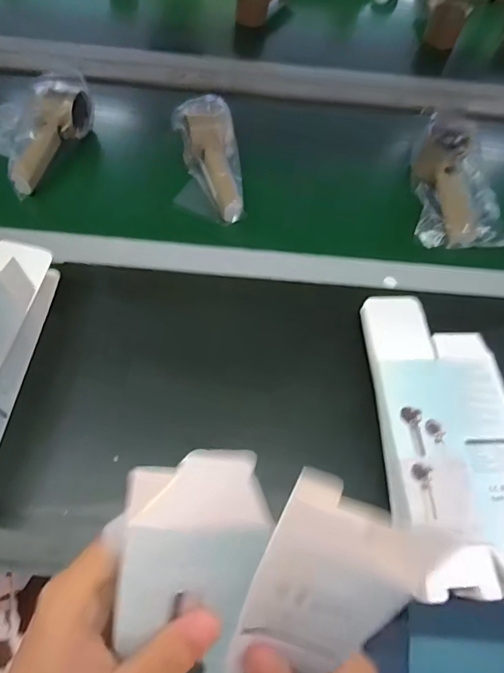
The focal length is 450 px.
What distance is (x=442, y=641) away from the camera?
63.85 inches

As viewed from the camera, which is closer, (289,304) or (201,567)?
(201,567)

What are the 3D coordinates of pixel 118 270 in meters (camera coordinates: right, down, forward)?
(-0.138, -0.068, 0.464)

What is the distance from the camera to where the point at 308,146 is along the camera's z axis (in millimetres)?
802

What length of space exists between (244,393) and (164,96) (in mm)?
513

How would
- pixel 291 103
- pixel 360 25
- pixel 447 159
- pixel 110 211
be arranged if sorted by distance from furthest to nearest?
pixel 360 25
pixel 291 103
pixel 110 211
pixel 447 159

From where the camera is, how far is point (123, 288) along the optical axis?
465 mm

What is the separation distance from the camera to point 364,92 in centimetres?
77.7

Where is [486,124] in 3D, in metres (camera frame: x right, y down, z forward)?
(0.368, -0.335, 0.732)

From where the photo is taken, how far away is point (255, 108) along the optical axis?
0.776 meters

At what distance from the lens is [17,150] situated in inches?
20.38

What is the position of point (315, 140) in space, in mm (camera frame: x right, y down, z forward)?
(110, -344, 800)

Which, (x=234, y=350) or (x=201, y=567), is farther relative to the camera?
(x=234, y=350)

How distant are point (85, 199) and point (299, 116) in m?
0.405

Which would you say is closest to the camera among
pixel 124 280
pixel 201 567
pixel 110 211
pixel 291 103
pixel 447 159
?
pixel 201 567

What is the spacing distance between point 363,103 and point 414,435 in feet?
2.011

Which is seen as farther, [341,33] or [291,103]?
[341,33]

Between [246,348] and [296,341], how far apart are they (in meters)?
0.054

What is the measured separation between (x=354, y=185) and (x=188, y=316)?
0.483m

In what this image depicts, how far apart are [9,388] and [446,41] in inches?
34.19

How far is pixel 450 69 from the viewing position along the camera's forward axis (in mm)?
979

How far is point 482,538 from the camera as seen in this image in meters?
0.372

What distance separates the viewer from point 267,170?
0.808m
